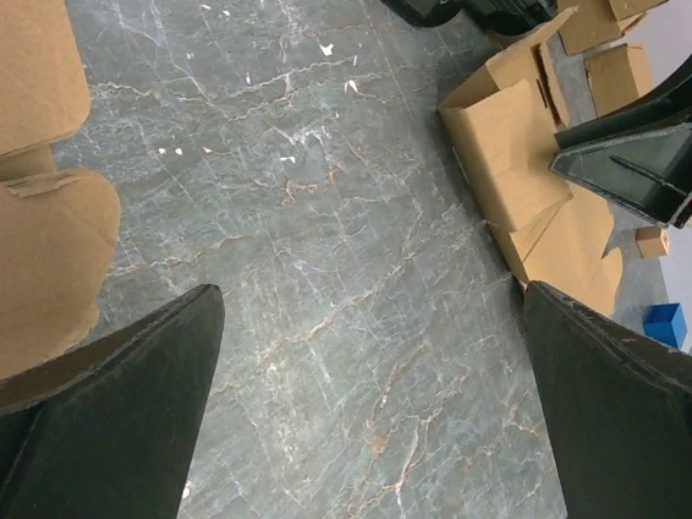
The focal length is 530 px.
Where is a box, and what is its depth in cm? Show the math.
Location: (504, 112)
Edges: (502, 228), (506, 49)
Size in pixels = √((506 - 502)² + (228 - 49)²) = 179 px
Real size ≈ 11.9 cm
Distance = focal length × real size / size in pixels = 530 × 11.9 / 179 = 35.2 cm
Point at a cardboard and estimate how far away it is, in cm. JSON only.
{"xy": [619, 75], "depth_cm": 62.3}
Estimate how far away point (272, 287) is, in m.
0.24
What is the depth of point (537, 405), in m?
0.40
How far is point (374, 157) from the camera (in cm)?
31.2
